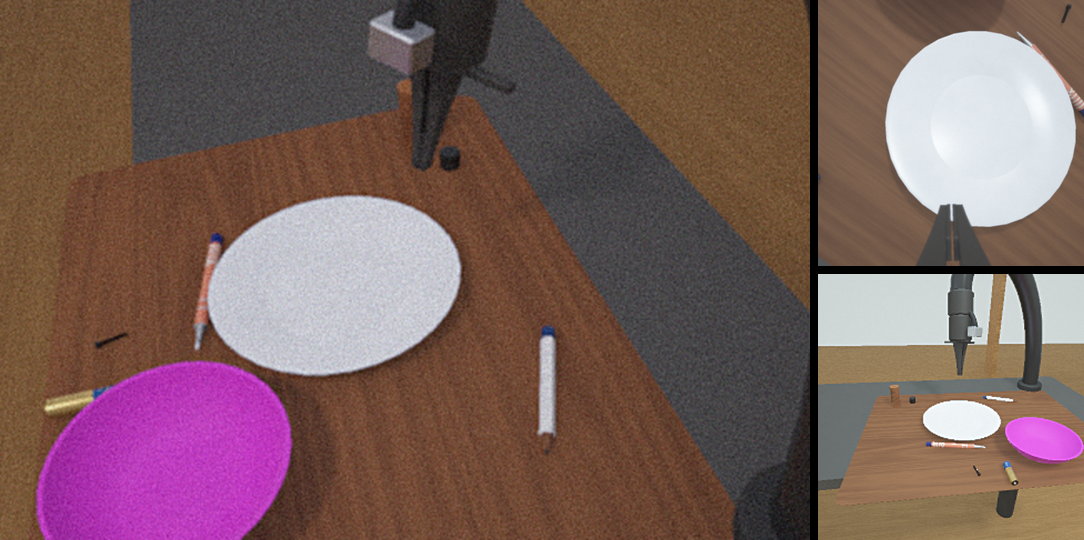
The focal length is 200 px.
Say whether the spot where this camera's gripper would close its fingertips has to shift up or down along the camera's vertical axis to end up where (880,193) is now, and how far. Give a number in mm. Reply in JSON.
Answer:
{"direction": "down", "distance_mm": 21}

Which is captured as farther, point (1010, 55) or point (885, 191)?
point (1010, 55)

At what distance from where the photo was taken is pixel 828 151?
19.6cm

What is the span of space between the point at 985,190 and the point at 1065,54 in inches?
7.75

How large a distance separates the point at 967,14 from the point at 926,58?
8.4cm

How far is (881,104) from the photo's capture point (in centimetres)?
20.8

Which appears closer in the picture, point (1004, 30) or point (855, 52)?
point (855, 52)

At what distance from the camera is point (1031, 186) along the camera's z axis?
21.1 cm

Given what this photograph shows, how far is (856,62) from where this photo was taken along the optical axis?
0.684 feet

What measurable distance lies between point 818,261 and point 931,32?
0.858 ft

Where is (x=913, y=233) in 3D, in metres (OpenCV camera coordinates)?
(-0.039, 0.103, 0.201)

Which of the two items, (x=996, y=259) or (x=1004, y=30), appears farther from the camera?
(x=1004, y=30)

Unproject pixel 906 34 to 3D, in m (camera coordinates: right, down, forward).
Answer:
(-0.050, -0.110, 0.220)

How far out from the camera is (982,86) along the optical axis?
0.223 meters

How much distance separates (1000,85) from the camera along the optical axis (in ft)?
0.741

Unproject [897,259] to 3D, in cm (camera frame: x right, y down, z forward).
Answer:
(-5.4, 12.7, 19.6)

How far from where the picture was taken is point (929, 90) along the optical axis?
0.209 meters

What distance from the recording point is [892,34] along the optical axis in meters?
0.217

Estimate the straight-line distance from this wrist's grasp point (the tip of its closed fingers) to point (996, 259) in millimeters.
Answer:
152

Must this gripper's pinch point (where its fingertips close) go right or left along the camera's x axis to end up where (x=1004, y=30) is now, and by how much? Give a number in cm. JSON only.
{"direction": "right", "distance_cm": 6.5}

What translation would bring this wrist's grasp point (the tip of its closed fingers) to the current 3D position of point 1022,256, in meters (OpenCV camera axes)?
(0.078, 0.094, 0.113)

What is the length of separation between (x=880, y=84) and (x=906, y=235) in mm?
161

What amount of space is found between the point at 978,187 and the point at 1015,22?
203mm

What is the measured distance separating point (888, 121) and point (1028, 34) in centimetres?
19.9

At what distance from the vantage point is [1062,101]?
222 millimetres
